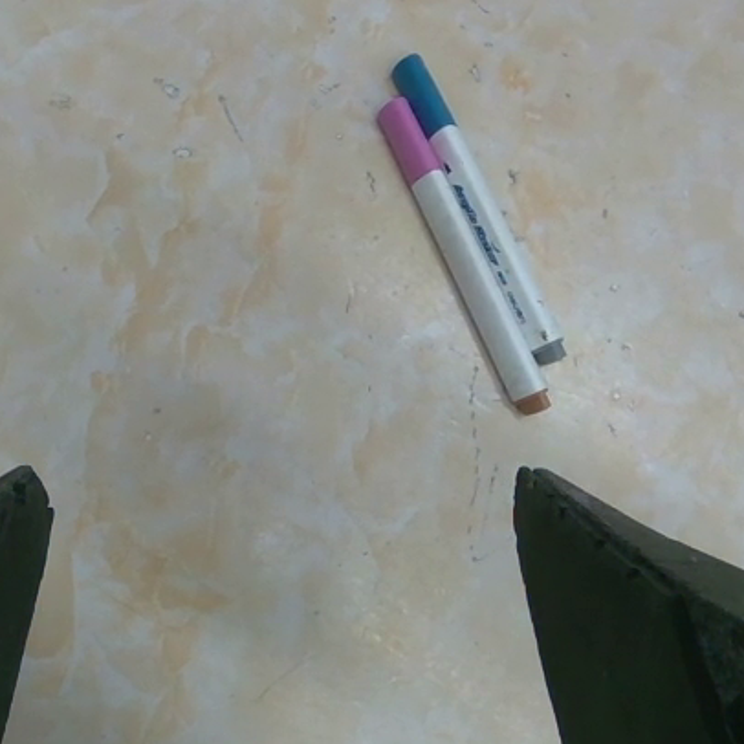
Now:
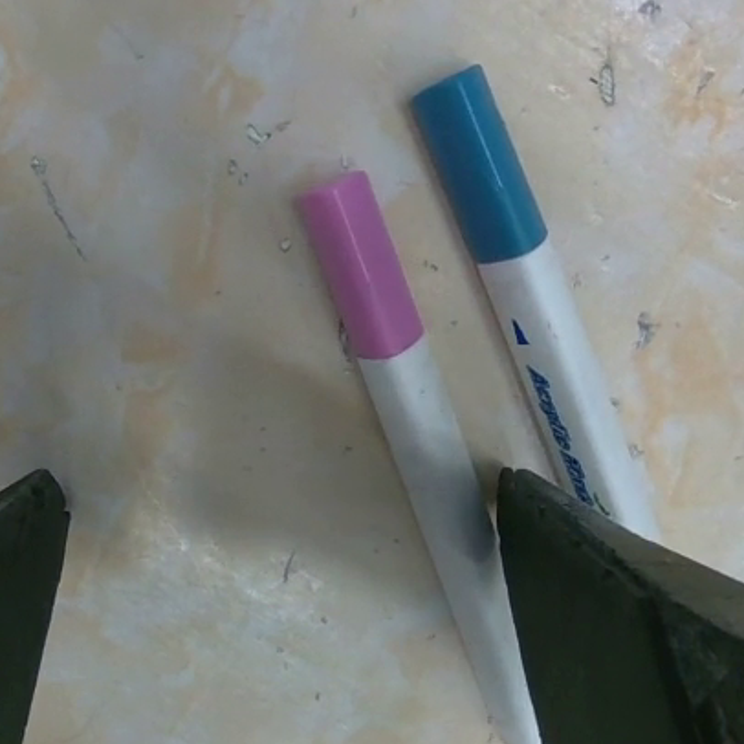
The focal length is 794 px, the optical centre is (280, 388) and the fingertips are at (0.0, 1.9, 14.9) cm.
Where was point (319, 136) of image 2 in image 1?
[353, 90]
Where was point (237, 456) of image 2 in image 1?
[319, 240]
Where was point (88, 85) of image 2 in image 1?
[248, 66]
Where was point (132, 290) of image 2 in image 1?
[266, 156]
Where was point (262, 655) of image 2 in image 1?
[336, 360]
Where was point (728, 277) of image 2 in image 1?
[545, 153]
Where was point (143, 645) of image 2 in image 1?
[266, 356]
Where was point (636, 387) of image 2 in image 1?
[514, 205]
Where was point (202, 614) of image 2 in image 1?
[300, 334]
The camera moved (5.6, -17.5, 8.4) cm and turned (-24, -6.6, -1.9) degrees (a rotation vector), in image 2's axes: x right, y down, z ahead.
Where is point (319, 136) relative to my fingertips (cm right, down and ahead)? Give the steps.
Same point in image 1: (353, 90)
Lens distortion: small
Without the rotation = (353, 90) rotated by (24, 6.6, 1.9) degrees = (507, -403)
Parallax in y = -403 - 136 = -539 px
Pixels from centre = -403 - 388 = -791 px
Depth = (focal length × move down - pixels from centre × move ahead) / parallax = (794 × (-17.5) - (-791) × 8.4) / (-539) = (-13895 - (-6644.4)) / (-539) = -7250.6 / (-539) = 13.5 cm
Right of the camera = (x - centre x) × depth / focal length = (319 - 280) × 13.5 / 794 = 0.7 cm
Down from the camera = (y - centre y) × depth / focal length = (136 - 388) × 13.5 / 794 = -4.3 cm
From the fingertips = (right, down, depth) - fingertips = (0.7, -4.3, 13.5) - (0.0, 1.9, 14.9) = (0.7, -6.2, -1.4) cm
If I closed now, would that point be between the fingertips? no
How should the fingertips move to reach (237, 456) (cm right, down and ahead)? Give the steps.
Same point in image 1: (319, 240)
Lens distortion: small
Without the rotation = (319, 240) rotated by (24, 6.6, 1.9) degrees = (442, -161)
Parallax in y = -161 - 456 = -617 px
Pixels from centre = -161 - 388 = -549 px
Depth = (focal length × move down - pixels from centre × move ahead) / parallax = (794 × (-17.5) - (-549) × 8.4) / (-617) = (-13895 - (-4611.6)) / (-617) = -9283.4 / (-617) = 15.0 cm
Right of the camera = (x - centre x) × depth / focal length = (237 - 280) × 15.0 / 794 = -0.8 cm
Down from the camera = (y - centre y) × depth / focal length = (456 - 388) × 15.0 / 794 = 1.3 cm
From the fingertips = (right, down, depth) - fingertips = (-0.8, 1.3, 15.0) - (0.0, 1.9, 14.9) = (-0.8, -0.6, 0.1) cm
If I closed now, would that point be between the fingertips? maybe
